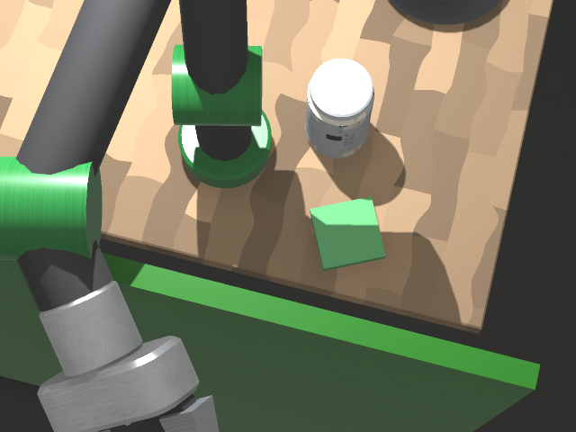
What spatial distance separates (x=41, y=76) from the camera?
1363 mm

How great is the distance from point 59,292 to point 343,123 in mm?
442

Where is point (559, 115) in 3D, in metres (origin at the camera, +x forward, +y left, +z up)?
(2.154, -0.479, 0.177)

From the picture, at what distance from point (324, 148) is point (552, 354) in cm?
88.4

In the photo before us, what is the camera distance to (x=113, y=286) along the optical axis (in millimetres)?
899

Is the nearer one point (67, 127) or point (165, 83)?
point (67, 127)

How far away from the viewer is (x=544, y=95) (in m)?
2.164

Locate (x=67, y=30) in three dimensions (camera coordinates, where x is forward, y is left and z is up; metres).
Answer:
(1.378, 0.248, 0.210)

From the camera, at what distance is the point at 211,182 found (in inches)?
51.61

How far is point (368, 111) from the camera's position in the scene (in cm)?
123.7

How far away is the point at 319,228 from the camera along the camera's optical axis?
1.307 meters

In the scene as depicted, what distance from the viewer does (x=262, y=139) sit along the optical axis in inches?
51.46

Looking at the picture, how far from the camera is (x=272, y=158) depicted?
1.338 m

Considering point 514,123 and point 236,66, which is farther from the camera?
point 514,123

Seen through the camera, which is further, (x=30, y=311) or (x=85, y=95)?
(x=30, y=311)

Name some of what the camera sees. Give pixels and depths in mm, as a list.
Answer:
- tile (347, 233): 1305 mm

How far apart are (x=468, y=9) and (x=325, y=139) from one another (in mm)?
242

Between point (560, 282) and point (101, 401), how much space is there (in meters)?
1.327
